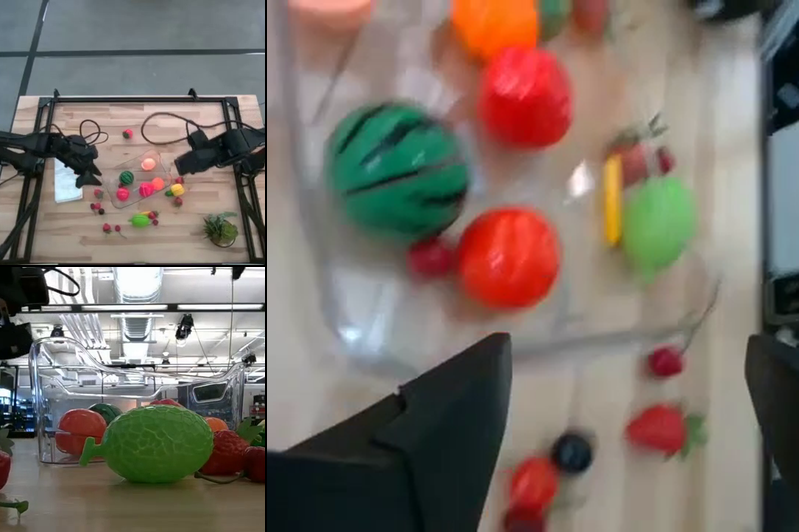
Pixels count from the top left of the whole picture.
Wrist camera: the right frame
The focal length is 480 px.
Query: Hey, how wide's the melon @ (399,167) (mm)? Tell me briefly.
Result: Somewhere near 56 mm.
